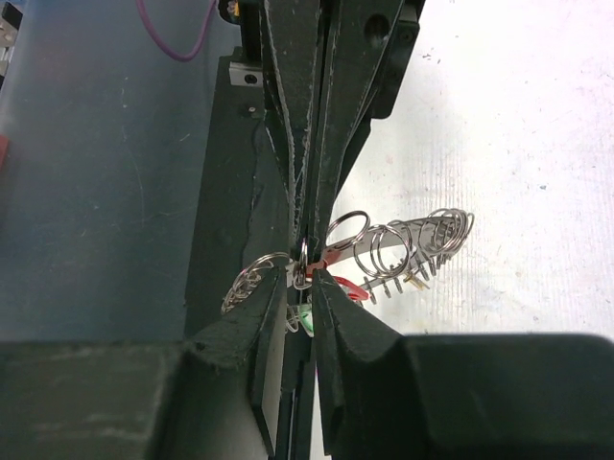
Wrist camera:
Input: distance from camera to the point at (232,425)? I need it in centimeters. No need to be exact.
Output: 6 centimeters
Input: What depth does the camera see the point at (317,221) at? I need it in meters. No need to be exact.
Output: 0.14 meters
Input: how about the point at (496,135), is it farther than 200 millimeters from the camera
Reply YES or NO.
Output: YES
